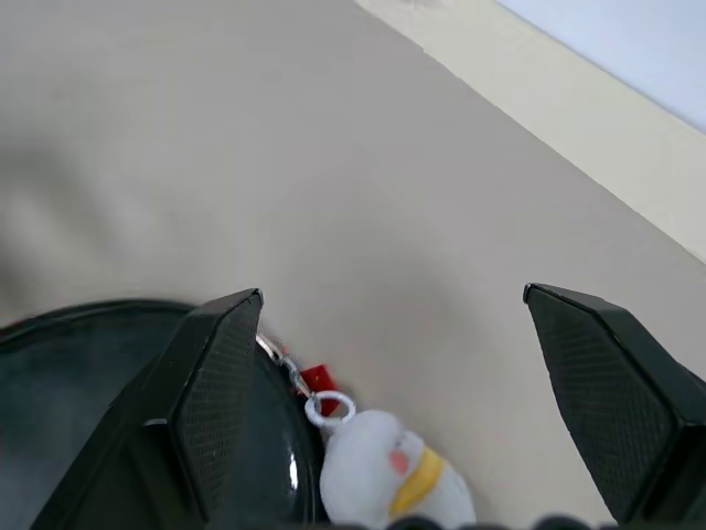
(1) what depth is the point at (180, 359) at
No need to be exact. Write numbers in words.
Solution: Seven centimetres.
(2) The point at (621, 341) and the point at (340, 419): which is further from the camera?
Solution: The point at (340, 419).
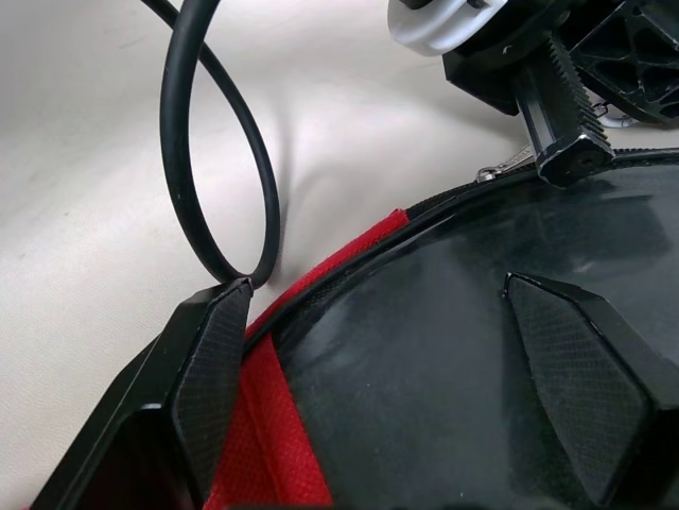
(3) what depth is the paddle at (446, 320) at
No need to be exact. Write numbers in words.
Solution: Ten centimetres.
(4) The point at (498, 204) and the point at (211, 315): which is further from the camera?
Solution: The point at (498, 204).
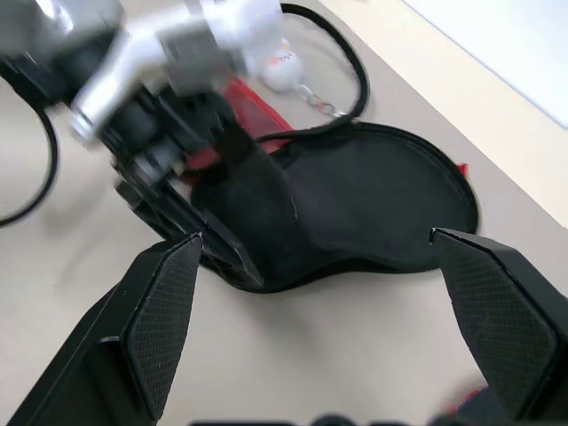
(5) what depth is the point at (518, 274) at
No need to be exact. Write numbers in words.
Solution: Seven centimetres.
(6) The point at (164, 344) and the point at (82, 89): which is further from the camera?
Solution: The point at (82, 89).
